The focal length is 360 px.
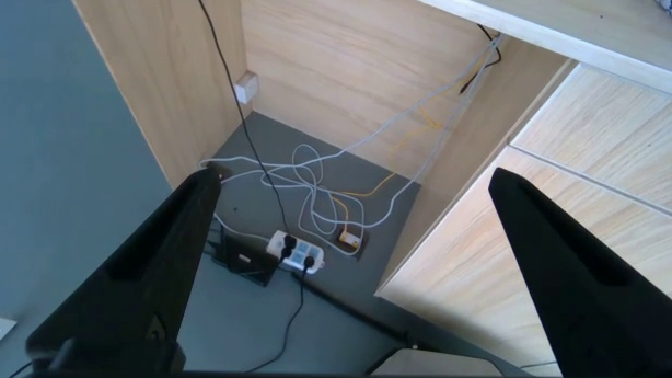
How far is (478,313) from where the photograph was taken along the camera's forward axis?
87.0 cm

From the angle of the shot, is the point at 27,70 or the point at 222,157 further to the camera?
the point at 27,70

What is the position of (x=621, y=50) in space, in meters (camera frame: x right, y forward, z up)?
(0.259, 0.340, 0.125)

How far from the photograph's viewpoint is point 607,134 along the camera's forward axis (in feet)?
1.313

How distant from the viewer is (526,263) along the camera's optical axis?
0.363 ft

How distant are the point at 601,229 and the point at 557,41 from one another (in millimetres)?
298

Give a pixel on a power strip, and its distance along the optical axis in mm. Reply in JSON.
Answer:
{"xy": [298, 252], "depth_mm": 1086}

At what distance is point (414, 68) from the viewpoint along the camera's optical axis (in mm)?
950

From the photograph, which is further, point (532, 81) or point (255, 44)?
point (255, 44)

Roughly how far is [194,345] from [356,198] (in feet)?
2.075

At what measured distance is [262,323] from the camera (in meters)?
1.005

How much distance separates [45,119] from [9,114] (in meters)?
0.104

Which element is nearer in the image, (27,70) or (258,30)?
(258,30)

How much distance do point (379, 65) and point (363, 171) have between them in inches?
15.35

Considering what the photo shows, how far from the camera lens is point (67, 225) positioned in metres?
1.048

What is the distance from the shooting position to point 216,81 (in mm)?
1062

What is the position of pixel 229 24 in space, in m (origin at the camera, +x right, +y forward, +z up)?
(-0.293, 1.006, 0.450)

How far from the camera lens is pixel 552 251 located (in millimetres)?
98
